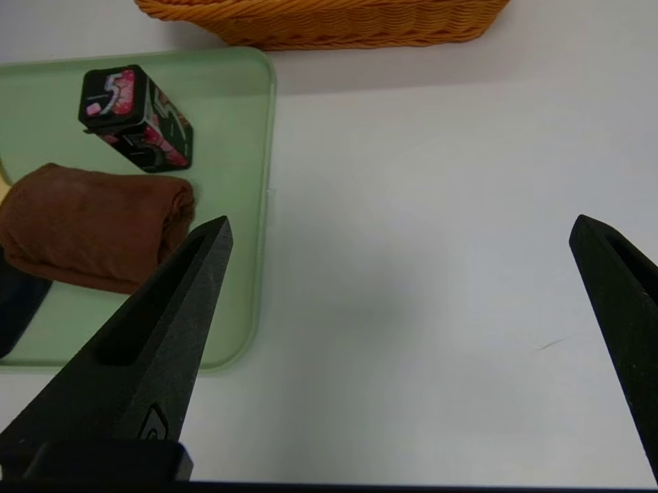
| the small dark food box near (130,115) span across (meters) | 0.052 |
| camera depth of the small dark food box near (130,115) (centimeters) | 28.1 |
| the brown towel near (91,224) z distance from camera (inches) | 11.2 |
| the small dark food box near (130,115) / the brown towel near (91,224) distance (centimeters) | 7.5 |
